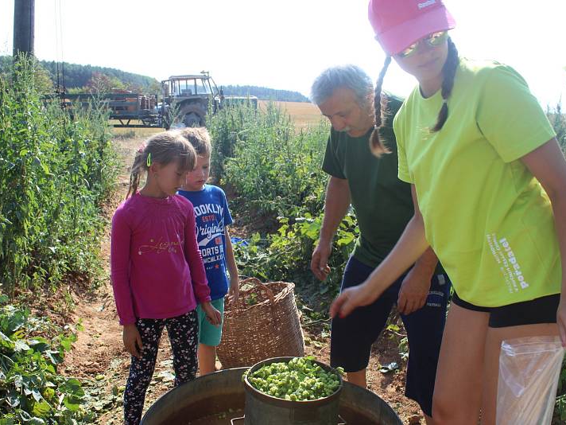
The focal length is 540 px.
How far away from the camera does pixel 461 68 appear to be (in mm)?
1548

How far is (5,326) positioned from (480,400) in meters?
2.16

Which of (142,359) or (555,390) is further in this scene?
(142,359)

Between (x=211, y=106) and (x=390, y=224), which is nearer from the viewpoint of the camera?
(x=390, y=224)

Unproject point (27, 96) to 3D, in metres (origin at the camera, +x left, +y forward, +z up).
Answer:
(1.89, 3.99, 0.86)

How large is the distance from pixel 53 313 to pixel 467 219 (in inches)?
126

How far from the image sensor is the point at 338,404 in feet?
5.38

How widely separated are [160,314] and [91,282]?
8.70 ft

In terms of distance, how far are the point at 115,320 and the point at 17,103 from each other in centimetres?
174

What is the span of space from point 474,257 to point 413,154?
381mm

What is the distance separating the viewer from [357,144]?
2.35 meters

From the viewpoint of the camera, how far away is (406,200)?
2.25m

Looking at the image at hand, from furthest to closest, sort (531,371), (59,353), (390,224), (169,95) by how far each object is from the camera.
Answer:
(169,95) → (59,353) → (390,224) → (531,371)

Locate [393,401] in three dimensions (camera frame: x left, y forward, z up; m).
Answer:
(-0.64, 3.12, -1.09)

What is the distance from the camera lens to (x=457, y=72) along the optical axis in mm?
1549

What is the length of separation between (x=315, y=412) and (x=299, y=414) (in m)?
0.05

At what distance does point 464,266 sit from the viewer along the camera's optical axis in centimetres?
158

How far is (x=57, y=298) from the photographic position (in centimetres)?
406

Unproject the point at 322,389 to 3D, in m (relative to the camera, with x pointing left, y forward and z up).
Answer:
(-0.12, 1.67, -0.55)

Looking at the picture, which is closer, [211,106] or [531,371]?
[531,371]

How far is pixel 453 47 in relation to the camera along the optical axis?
159 centimetres

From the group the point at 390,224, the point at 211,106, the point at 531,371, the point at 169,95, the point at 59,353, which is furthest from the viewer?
the point at 169,95

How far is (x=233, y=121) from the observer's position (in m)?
10.2
